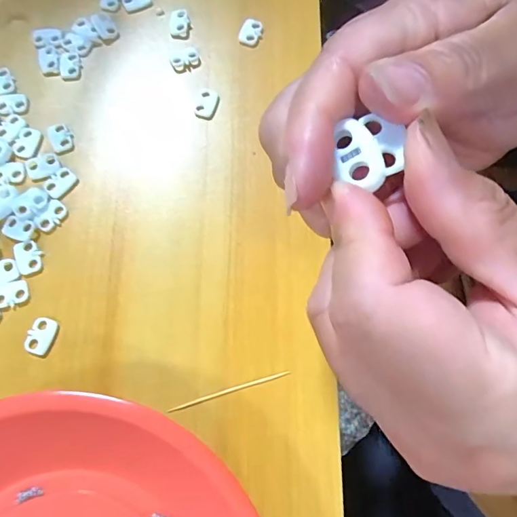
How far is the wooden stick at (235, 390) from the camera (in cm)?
22.1
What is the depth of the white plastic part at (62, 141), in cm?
25.9
